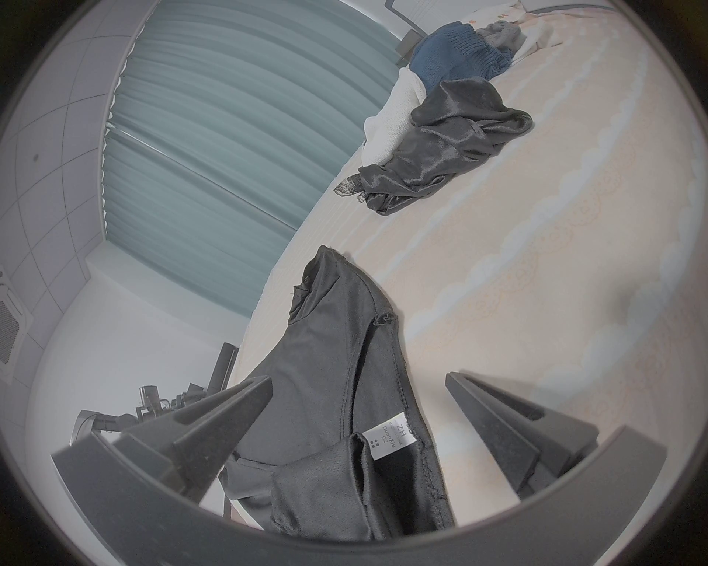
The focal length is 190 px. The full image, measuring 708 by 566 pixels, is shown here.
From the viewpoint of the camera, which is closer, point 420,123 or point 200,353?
point 420,123

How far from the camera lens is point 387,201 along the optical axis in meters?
0.248

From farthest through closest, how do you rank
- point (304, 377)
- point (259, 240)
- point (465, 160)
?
point (259, 240), point (304, 377), point (465, 160)

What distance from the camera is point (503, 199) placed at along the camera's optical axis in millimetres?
112

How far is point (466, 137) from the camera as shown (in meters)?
0.133

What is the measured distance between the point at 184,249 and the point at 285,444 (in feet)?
7.933

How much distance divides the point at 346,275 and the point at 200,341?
2.661m

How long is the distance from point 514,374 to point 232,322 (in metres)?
2.888

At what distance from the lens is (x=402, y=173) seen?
0.677ft

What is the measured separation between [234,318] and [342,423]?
110.25 inches

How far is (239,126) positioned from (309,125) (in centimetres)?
53.4

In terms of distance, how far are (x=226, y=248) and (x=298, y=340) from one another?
1.947 m

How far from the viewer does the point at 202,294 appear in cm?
214.8

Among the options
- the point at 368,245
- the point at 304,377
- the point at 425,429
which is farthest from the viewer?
the point at 368,245

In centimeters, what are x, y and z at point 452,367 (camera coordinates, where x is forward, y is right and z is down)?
(9.7, 5.7, 4.9)

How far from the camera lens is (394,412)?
107mm

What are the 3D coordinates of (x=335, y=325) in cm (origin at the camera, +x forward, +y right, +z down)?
(22.5, -2.2, 5.1)

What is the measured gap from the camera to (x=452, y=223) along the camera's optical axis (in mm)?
148

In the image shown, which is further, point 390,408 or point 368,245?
point 368,245

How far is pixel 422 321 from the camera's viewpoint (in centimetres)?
13.1

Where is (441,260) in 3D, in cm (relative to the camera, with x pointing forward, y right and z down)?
(14.2, 6.9, -1.7)

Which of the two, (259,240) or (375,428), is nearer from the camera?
(375,428)

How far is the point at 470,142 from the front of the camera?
0.132 m
